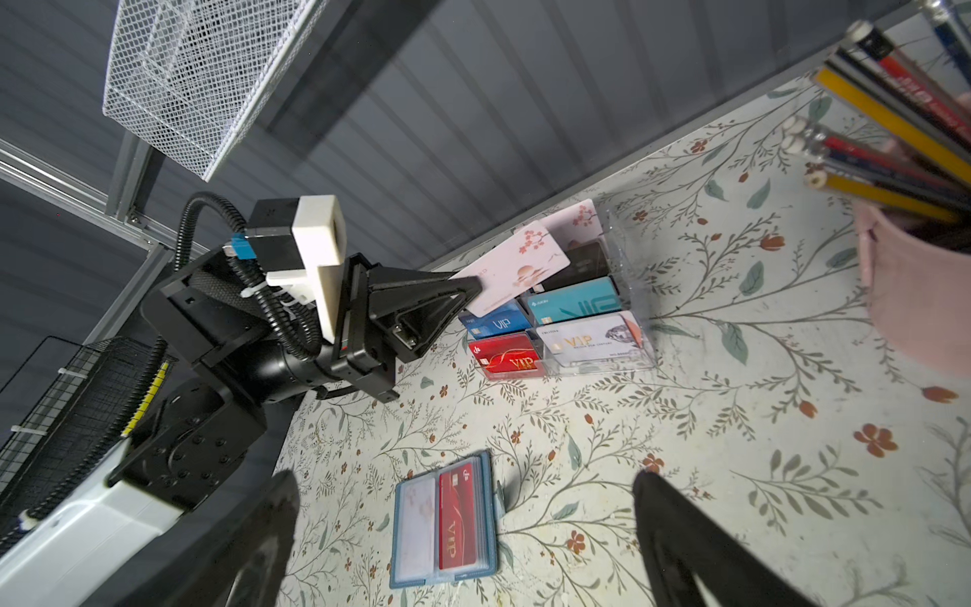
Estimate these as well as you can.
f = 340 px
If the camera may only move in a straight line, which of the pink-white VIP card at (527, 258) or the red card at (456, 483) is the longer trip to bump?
the red card
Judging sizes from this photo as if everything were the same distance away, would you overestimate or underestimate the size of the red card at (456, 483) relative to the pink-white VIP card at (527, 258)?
underestimate
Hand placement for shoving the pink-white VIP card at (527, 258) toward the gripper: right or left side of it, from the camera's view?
right
